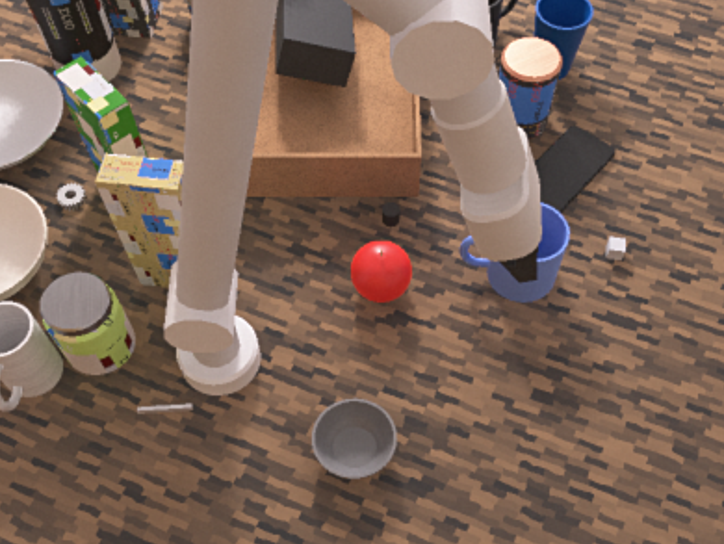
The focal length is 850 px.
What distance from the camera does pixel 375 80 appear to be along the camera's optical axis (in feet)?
3.932

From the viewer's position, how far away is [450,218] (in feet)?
3.521

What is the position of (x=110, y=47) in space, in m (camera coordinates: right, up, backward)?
(-0.337, 0.299, -1.185)

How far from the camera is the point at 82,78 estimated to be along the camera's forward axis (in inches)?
37.72

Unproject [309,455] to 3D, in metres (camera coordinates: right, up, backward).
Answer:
(-0.056, -0.198, -0.904)

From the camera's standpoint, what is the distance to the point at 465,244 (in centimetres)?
97.6

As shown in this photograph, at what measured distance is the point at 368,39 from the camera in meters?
1.242

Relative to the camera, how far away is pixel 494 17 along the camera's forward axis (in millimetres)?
1179

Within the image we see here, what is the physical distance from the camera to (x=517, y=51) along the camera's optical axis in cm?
107.3

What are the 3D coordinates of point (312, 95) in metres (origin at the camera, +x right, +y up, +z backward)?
(-0.066, 0.236, -1.185)

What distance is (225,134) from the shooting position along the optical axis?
620mm

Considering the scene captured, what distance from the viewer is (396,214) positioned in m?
1.050
